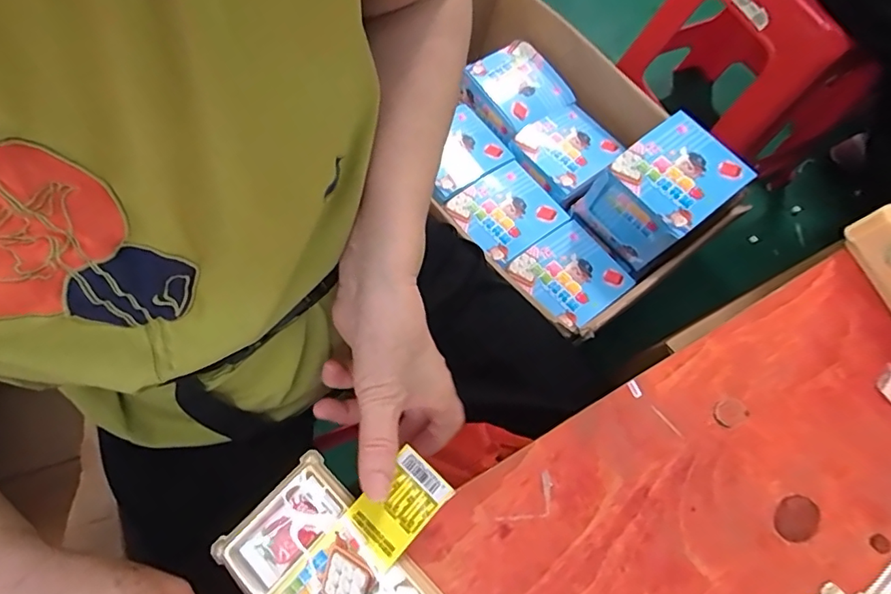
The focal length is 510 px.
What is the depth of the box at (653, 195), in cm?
78.2
